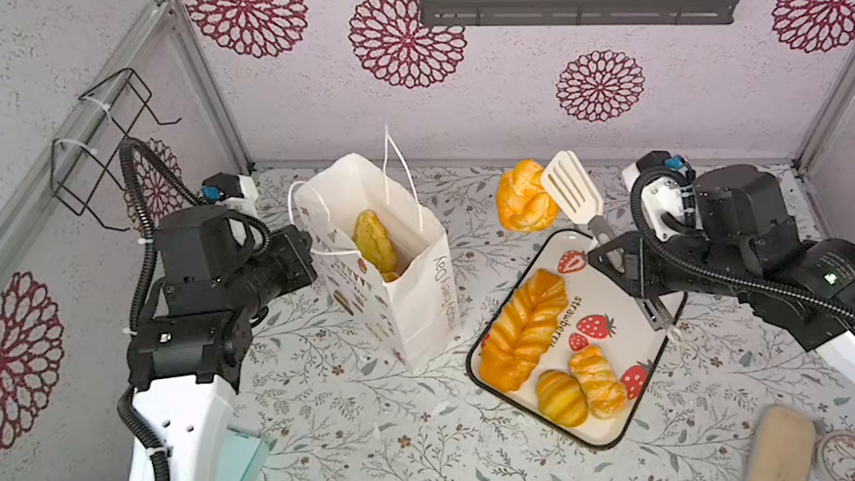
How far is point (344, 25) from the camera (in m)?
1.04
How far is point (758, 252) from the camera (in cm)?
49.5
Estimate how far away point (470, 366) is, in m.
0.94
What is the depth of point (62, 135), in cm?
75.4
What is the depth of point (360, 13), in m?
1.02
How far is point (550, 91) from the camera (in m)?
1.16
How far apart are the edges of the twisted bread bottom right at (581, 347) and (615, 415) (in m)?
0.11
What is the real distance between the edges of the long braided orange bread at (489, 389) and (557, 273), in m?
0.23
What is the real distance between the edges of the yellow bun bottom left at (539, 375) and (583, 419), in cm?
8.9
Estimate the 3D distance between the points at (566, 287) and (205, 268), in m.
0.65
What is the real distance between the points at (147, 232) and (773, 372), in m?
0.90
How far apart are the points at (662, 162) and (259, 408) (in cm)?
70.7
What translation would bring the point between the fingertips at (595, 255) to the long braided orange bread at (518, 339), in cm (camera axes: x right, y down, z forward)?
-8.0, 15.0, 26.5
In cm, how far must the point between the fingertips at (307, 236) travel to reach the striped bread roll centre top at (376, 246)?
21.6
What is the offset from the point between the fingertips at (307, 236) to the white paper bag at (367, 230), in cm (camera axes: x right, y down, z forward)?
2.7, -0.5, 21.8
